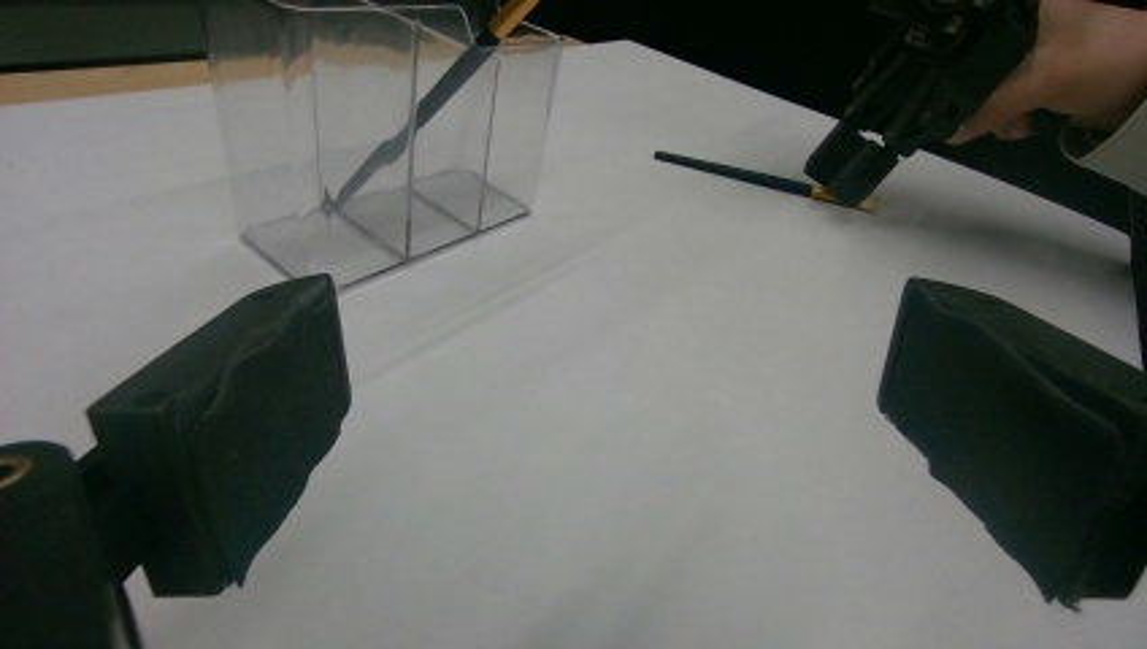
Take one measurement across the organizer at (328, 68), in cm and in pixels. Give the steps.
True span ≈ 13.2 cm
Opposite edges: (225, 143), (542, 143)
Span in the image = 542 − 225 = 317 px
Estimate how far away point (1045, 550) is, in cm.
6.6
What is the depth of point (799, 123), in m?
0.547
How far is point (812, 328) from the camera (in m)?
0.275
